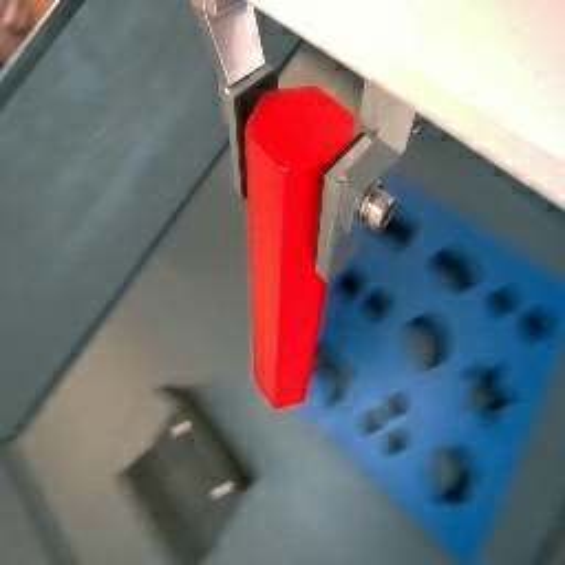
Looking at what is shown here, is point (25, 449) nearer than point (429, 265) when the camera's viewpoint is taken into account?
No

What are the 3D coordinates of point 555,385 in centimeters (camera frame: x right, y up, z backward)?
(30.1, -8.3, -36.9)

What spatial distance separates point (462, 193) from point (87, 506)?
561 mm

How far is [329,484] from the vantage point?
0.39 metres

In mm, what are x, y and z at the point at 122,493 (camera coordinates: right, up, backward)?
(-195, -201, -434)

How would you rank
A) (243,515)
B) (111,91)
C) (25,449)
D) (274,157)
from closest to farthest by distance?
(274,157) → (243,515) → (111,91) → (25,449)

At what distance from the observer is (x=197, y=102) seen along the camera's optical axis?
0.47 m

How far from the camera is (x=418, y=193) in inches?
15.17

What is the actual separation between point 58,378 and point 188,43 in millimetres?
390

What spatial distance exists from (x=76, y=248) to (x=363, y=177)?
17.70 inches

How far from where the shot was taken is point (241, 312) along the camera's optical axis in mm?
450

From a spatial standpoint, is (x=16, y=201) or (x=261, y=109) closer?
(x=261, y=109)

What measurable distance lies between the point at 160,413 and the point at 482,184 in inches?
18.14

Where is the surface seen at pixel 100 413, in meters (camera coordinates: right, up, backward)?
(-0.236, -0.133, -0.459)

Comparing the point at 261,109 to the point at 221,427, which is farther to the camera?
the point at 221,427

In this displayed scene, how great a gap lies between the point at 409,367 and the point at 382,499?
11.9cm

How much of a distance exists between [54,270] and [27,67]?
0.18m

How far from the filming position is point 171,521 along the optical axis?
393 mm

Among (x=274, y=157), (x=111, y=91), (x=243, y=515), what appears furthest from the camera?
(x=111, y=91)

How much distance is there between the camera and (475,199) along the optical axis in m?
0.42

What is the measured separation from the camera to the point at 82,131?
429 millimetres

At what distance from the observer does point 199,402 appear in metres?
0.42

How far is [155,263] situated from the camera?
0.49 metres
